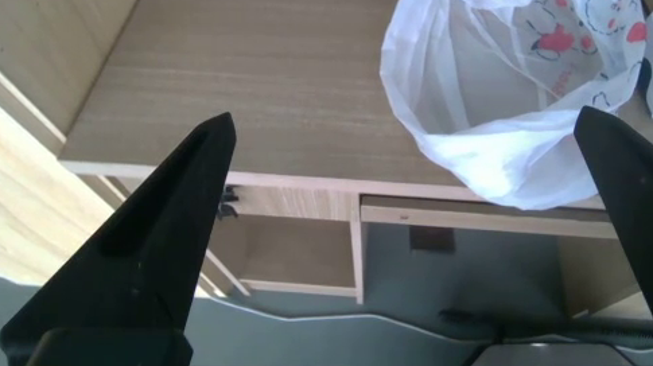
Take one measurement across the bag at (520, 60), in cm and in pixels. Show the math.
Actual span ≈ 24.7 cm
Opposite edges: (394, 14), (627, 100)
Apparent span = sqrt((627 - 394)^2 + (100 - 14)^2) = 248 px
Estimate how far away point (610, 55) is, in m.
0.46
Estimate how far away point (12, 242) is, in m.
0.76
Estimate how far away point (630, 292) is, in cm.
76.4
